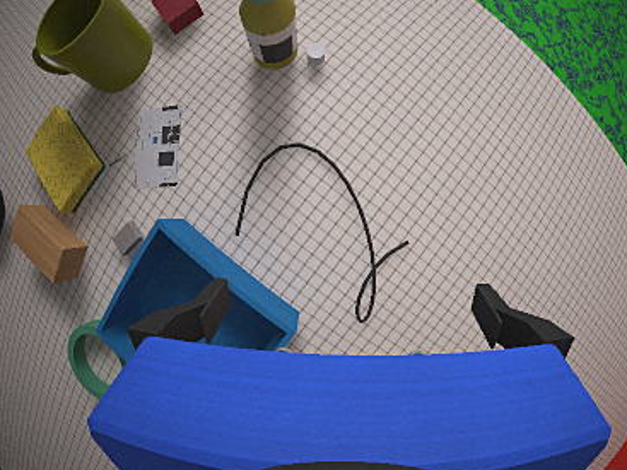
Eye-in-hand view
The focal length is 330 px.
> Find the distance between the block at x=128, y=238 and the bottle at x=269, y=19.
24.4 cm
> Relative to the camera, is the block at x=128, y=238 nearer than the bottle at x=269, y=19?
no
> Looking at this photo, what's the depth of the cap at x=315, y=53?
28.7 cm
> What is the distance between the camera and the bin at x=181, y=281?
31.3 cm
